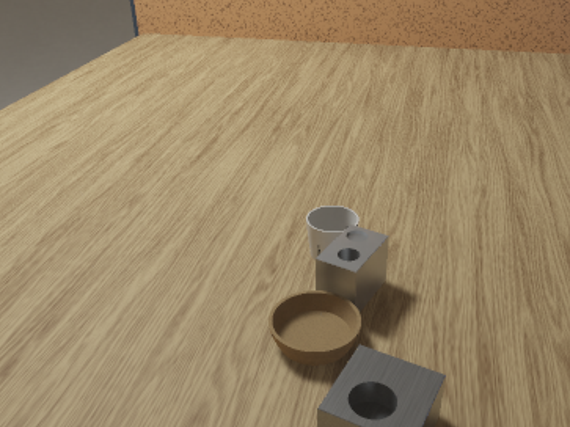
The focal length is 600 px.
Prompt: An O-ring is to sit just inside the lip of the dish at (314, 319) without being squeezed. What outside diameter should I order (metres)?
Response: 0.073 metres.

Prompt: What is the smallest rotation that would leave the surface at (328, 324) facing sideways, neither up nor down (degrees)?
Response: 90°.

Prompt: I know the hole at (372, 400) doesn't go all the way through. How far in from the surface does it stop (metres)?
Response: 0.020 metres.

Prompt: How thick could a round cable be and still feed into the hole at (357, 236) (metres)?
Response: 0.021 metres.

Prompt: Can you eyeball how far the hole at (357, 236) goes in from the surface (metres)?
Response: 0.004 metres.

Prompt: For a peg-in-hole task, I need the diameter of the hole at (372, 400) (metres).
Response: 0.034 metres.

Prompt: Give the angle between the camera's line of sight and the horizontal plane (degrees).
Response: 30°.

